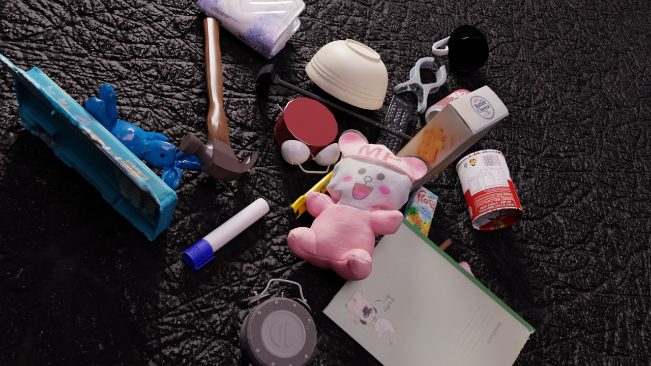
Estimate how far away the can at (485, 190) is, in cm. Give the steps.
Edges: (478, 150), (501, 228)
Physical size ≈ 14.2 cm
Size in the image = √((501 - 478)² + (228 - 150)²) = 81 px
Focal length ≈ 470 px
Depth = focal length · physical size / size in the image = 470 · 14.2 / 81 = 82.4 cm
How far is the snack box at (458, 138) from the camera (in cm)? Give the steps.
Edges: (411, 189), (507, 108)
Physical size ≈ 19.5 cm
Size in the image = √((507 - 411)² + (189 - 108)²) = 126 px
Depth = focal length · physical size / size in the image = 470 · 19.5 / 126 = 72.7 cm
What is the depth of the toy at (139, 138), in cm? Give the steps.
Edges: (101, 85), (195, 170)
Physical size ≈ 16.0 cm
Size in the image = √((195 - 101)² + (170 - 85)²) = 127 px
Depth = focal length · physical size / size in the image = 470 · 16.0 / 127 = 59.2 cm
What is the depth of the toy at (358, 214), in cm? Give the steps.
Edges: (385, 146), (323, 269)
Physical size ≈ 19.4 cm
Size in the image = √((385 - 323)² + (269 - 146)²) = 138 px
Depth = focal length · physical size / size in the image = 470 · 19.4 / 138 = 66.1 cm
